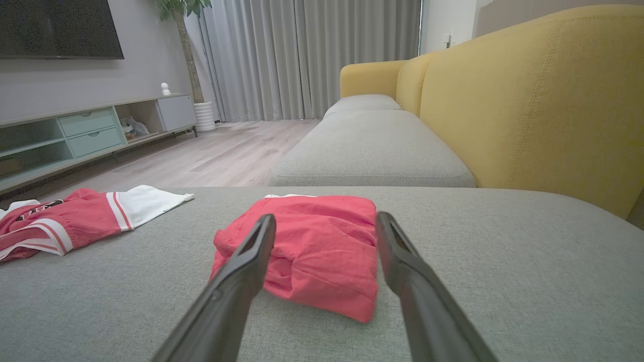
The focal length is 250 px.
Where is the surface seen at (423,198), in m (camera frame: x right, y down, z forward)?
(0.164, -0.004, 0.404)

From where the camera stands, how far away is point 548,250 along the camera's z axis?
10.79 inches

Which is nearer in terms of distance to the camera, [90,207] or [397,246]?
[397,246]

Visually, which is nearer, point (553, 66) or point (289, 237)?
point (289, 237)

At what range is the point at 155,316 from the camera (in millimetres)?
226

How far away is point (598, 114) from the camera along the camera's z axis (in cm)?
44.2

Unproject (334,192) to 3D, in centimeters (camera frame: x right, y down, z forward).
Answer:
(2.2, -1.5, 44.7)

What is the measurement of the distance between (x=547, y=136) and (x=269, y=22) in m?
3.762

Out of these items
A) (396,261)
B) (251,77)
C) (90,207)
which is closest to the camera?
(396,261)

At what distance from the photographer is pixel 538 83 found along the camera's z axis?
18.22 inches

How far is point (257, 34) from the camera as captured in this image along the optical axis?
335.0 centimetres

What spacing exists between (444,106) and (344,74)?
1999 mm

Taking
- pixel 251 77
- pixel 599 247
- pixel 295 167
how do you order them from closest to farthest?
1. pixel 599 247
2. pixel 295 167
3. pixel 251 77

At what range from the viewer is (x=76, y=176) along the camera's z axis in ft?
6.277

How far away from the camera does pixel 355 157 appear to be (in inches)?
27.53

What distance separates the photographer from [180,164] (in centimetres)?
202.3

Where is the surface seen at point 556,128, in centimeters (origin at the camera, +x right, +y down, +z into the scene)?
(46.1, -14.4, 47.2)

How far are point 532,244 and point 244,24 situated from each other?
4.120 m

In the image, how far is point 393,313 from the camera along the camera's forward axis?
0.697 ft

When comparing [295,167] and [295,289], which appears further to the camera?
[295,167]

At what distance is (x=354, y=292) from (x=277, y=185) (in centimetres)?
51.8

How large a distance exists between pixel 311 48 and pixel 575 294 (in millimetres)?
3794

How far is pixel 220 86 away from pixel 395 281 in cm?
434.3
